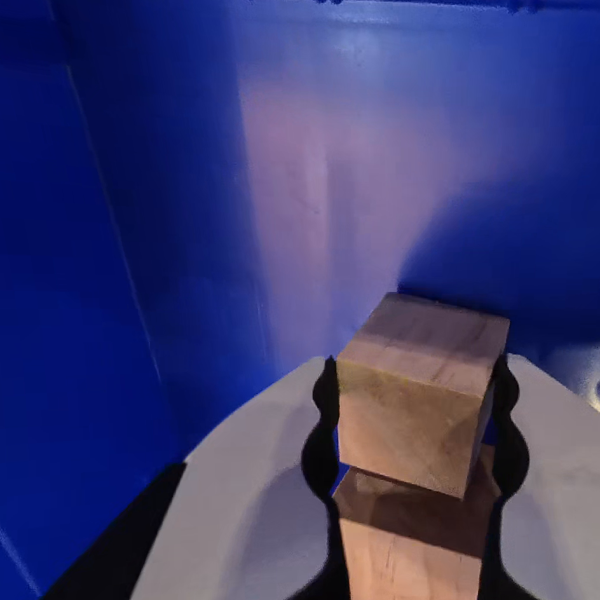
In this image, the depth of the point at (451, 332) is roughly 14 centimetres.
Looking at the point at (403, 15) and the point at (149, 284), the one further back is the point at (149, 284).
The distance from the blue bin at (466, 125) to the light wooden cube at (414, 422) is 8 centimetres.
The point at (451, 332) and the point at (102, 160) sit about 13 centimetres from each other.
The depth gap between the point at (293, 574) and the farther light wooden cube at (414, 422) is 6 centimetres.
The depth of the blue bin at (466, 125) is 14 centimetres.
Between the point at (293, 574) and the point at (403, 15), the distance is 13 centimetres.
